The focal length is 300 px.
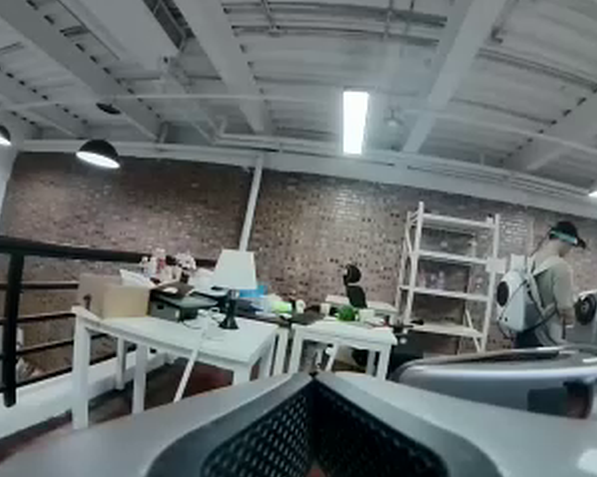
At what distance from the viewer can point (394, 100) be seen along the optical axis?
9.863ft

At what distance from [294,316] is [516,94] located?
2.940 metres

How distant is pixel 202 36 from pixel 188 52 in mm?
773

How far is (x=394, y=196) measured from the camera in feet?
13.224

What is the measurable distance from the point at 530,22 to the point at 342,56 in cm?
159.6

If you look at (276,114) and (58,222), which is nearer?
(276,114)

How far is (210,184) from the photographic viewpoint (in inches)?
172.36

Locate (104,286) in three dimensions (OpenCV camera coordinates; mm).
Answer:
(-774, 196, 1089)

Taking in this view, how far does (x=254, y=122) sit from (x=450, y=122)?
2.412m

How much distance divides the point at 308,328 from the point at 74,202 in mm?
5160

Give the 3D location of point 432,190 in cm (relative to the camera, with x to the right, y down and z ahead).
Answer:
(187.3, -66.7, 397.6)

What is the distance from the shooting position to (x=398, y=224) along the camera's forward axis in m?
3.983

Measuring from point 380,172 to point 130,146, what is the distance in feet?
13.190

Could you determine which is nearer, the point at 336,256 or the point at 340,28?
the point at 340,28

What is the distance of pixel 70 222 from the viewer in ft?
15.239

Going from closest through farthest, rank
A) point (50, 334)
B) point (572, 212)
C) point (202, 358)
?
point (202, 358)
point (572, 212)
point (50, 334)

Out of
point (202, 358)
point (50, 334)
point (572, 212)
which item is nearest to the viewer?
point (202, 358)

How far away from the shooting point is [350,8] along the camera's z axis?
6.265 feet

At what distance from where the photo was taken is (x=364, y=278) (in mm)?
3960

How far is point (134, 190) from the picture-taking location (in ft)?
14.909

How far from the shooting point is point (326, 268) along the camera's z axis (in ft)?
13.238

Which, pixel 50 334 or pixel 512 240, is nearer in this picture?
pixel 512 240

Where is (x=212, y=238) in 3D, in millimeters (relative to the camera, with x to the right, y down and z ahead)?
(-1240, 3, 4273)
